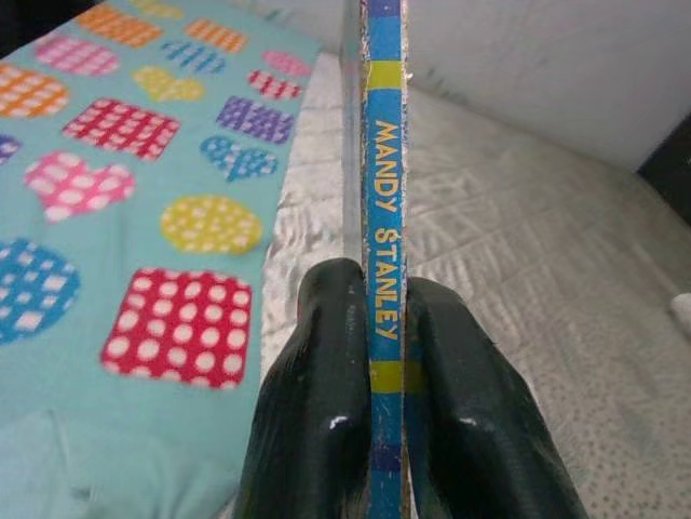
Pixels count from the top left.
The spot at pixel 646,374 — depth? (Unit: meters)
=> ~0.698 metres
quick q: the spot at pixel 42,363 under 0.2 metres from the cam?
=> nope
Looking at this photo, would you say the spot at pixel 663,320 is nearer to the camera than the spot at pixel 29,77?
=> nope
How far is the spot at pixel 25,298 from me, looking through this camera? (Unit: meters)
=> ~0.416 metres
